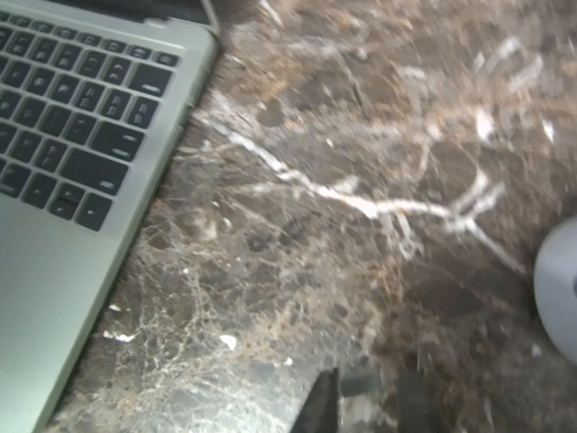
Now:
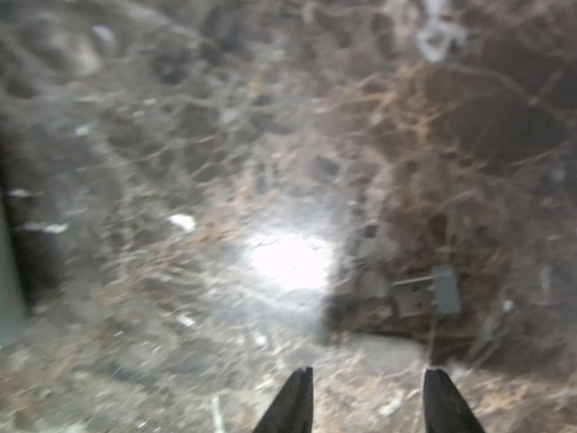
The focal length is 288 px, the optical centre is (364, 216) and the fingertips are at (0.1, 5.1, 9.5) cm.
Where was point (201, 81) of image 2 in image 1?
[274, 252]
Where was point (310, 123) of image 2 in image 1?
[334, 283]
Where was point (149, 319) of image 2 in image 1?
out of view
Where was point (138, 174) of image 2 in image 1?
[210, 303]
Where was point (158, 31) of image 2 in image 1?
[258, 225]
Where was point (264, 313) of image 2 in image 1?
out of view
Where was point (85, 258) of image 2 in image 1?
[135, 366]
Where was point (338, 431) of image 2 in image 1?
out of view
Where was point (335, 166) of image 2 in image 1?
[345, 310]
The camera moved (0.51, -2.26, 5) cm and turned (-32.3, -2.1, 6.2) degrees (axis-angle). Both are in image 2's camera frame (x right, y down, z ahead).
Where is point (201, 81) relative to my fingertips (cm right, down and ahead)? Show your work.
Match in image 1: (274, 252)
Lens distortion: small
With the camera's turn undone = (274, 252) rotated by (32.3, 2.1, -6.2) degrees = (274, 92)
Disparity in x = 274 - 201 = 73 px
Pixels from centre = 274 - 364 = -90 px
Depth = (focal length * move right - pixels from centre * move ahead) / disparity = (288 * 0.51 - (-90) * 5) / 73 = (146.88 - (-450)) / 73 = 596.88 / 73 = 8.2 cm
Right of the camera ≈ -4.6 cm
Down from the camera ≈ -3.6 cm
From the fingertips = (right, down, depth) - fingertips = (-4.6, -3.6, 8.2) - (0.1, 5.1, 9.5) = (-4.7, -8.7, -1.3) cm
Between the fingers? no
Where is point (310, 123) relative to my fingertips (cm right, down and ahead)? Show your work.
Match in image 1: (334, 283)
Lens distortion: small
With the camera's turn undone = (334, 283) rotated by (32.3, 2.1, -6.2) degrees = (343, 118)
Disparity in x = 343 - 310 = 33 px
Pixels from centre = 343 - 364 = -21 px
Depth = (focal length * move right - pixels from centre * move ahead) / disparity = (288 * 0.51 - (-21) * 5) / 33 = (146.88 - (-105)) / 33 = 251.88 / 33 = 7.6 cm
Right of the camera ≈ -1.4 cm
Down from the camera ≈ -2.3 cm
From the fingertips = (right, down, depth) - fingertips = (-1.4, -2.3, 7.6) - (0.1, 5.1, 9.5) = (-1.5, -7.4, -1.9) cm
Between the fingers? no
